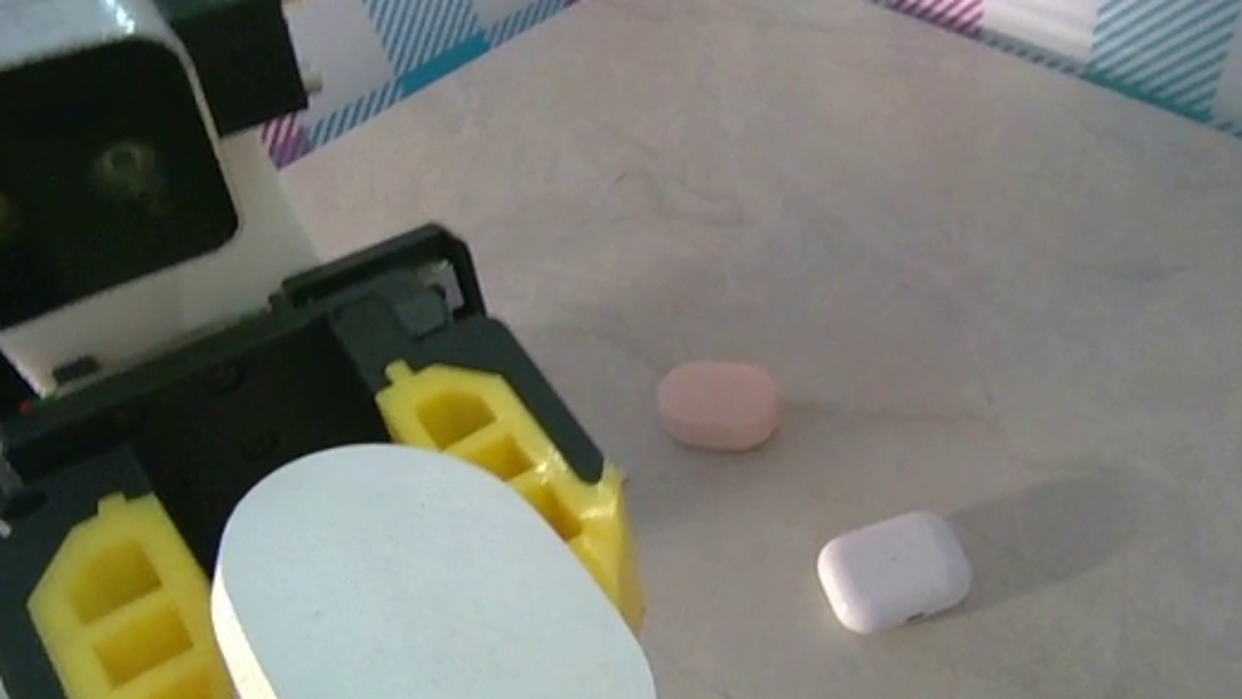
### In the real world, how wide is the pale pink pebble-shaped charging case located at (721, 406) in mm? Reply in plain English.
The width of the pale pink pebble-shaped charging case located at (721, 406) is 58 millimetres.

### I want to know how far the pale pink pebble-shaped charging case located at (721, 406) is from the camera. I need it in mm. Reply in plain English.
The estimated depth of the pale pink pebble-shaped charging case located at (721, 406) from the camera is 450 millimetres.

